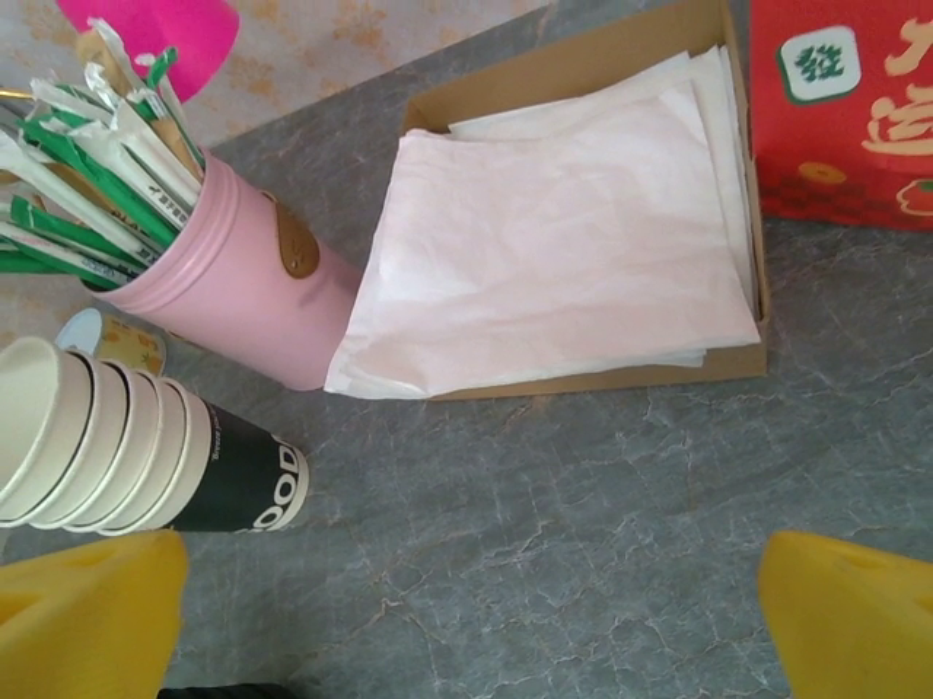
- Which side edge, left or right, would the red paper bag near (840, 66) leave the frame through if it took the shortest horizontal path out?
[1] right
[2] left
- 1
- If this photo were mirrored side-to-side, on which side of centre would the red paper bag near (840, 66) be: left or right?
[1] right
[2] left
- 2
